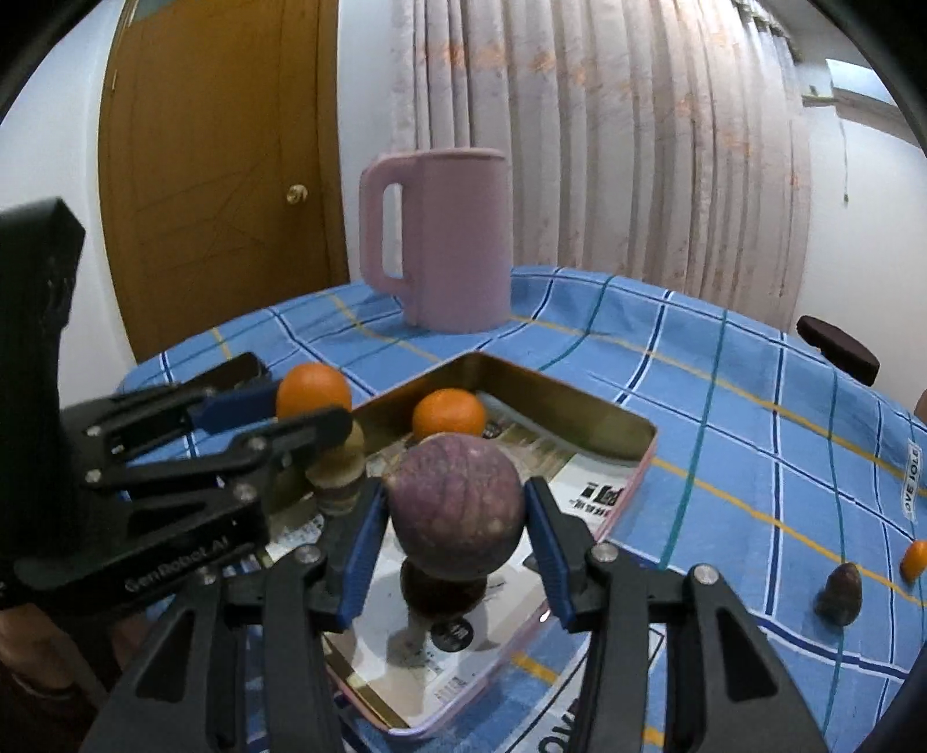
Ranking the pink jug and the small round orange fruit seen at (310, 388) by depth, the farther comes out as the pink jug.
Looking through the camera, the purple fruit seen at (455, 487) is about ten centimetres away.
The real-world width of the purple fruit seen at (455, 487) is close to four centimetres.
